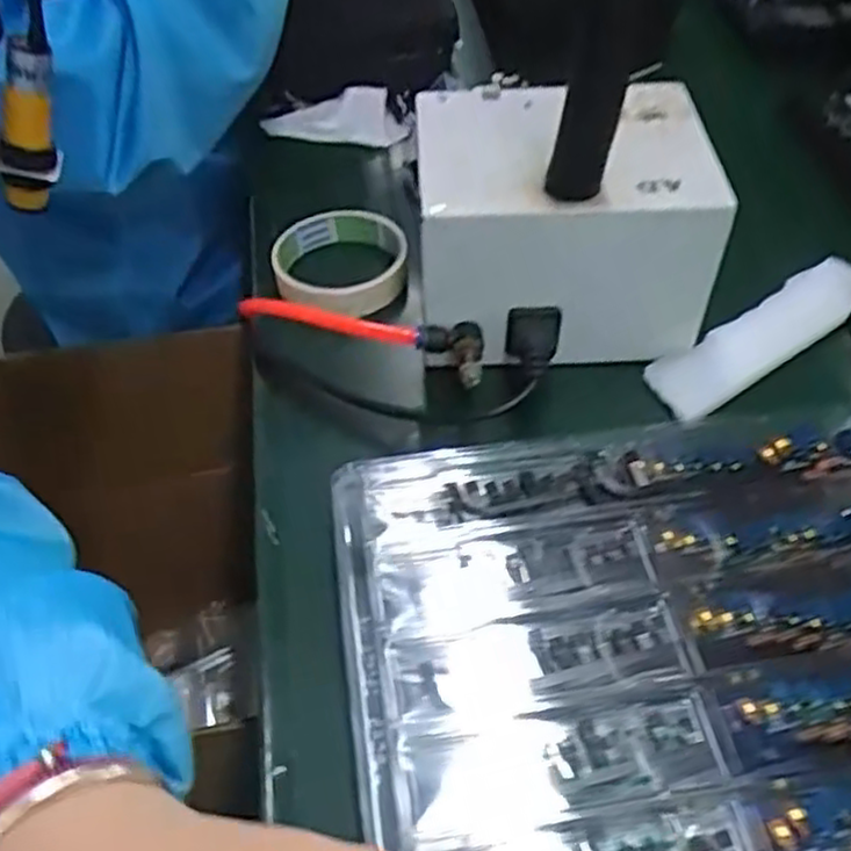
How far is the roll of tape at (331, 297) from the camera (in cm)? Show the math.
Edge pixels: (270, 261), (407, 261)
True size ≈ 8.7 cm
Size in pixels = 407 − 270 = 137 px
Focal length ≈ 820 px
Distance from the camera = focal length × true size ÷ size in pixels = 820 × 8.7 ÷ 137 = 52.1 cm
